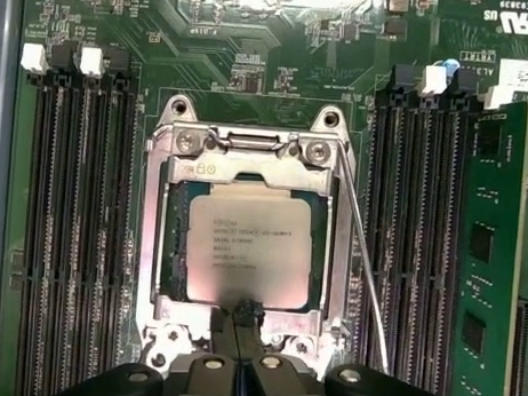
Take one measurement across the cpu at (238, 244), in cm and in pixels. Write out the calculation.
Actual span ≈ 4.4 cm
Edge pixels: (186, 240), (311, 250)
Span in the image = √((311 - 186)² + (250 - 240)²) = 125 px
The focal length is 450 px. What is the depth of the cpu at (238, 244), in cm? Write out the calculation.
Depth = focal length × actual span / span in the image = 450 × 4.4 / 125 = 15.8 cm
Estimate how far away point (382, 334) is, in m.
0.164
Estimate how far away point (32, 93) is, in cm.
17.0
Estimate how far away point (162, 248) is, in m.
0.169
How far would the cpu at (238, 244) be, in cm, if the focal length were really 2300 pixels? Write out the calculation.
Depth = focal length × actual span / span in the image = 2300 × 4.4 / 125 = 81.0 cm
